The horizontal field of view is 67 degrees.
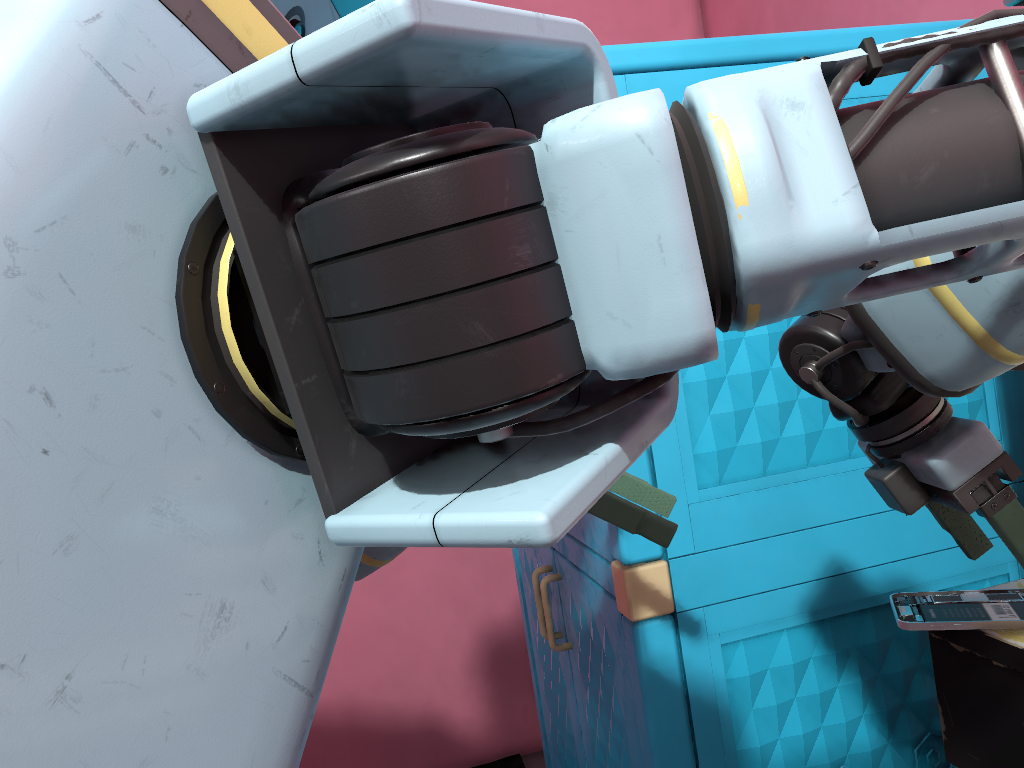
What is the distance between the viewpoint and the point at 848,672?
3.386ft

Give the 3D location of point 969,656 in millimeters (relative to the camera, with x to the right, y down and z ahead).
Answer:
(344, 205, 585)

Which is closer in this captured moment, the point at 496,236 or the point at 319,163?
the point at 496,236

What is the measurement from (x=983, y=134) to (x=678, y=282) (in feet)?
0.381

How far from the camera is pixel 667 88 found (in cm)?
97.0

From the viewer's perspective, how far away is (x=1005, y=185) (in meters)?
0.262

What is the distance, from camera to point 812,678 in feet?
3.346

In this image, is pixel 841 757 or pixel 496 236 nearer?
pixel 496 236

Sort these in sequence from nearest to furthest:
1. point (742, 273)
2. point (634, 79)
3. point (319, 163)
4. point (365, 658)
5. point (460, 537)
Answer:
1. point (742, 273)
2. point (460, 537)
3. point (319, 163)
4. point (634, 79)
5. point (365, 658)

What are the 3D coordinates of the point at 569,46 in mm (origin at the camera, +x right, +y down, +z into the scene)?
(22, -131, 303)

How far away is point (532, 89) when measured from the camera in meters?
0.339

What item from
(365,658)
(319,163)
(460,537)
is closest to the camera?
(460,537)

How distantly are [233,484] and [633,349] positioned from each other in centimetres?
16.3

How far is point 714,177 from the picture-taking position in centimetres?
24.7

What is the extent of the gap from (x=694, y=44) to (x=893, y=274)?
0.783 m

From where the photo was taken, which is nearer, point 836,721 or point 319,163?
point 319,163

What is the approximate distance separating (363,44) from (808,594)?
38.23 inches

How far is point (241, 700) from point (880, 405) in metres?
0.460

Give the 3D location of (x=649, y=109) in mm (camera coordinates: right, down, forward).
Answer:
(42, -84, 239)

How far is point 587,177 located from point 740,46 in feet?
2.840

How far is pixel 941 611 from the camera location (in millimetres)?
599

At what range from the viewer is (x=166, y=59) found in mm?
298

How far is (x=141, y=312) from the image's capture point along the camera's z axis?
278 mm
